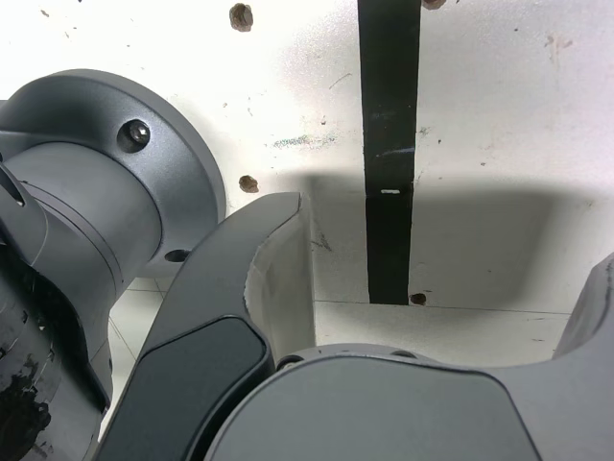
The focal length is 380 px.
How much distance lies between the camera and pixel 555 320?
18.5 centimetres

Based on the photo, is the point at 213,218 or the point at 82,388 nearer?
the point at 82,388

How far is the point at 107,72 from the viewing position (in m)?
0.149

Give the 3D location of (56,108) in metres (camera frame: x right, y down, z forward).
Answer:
(-0.095, -0.047, 0.142)

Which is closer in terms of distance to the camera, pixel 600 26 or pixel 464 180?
pixel 600 26

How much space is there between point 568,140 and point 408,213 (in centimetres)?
6.4

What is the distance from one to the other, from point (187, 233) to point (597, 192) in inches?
6.69

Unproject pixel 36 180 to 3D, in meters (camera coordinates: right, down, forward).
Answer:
(-0.089, -0.017, 0.124)

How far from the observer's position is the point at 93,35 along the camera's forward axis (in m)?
0.142

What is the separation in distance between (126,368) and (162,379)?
0.861ft

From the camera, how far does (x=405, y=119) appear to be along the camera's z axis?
141mm

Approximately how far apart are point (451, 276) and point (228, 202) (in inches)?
4.43

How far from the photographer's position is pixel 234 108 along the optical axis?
0.491 feet

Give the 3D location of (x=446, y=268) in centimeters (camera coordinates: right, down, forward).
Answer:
(6.8, 1.8, 17.8)

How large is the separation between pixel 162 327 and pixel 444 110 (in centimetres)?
11.9

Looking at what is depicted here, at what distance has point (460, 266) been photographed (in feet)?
0.577

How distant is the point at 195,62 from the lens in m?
0.142

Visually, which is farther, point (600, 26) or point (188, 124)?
point (188, 124)

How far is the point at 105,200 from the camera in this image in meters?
0.135

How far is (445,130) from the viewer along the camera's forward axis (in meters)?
0.140

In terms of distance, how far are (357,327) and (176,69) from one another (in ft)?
0.520
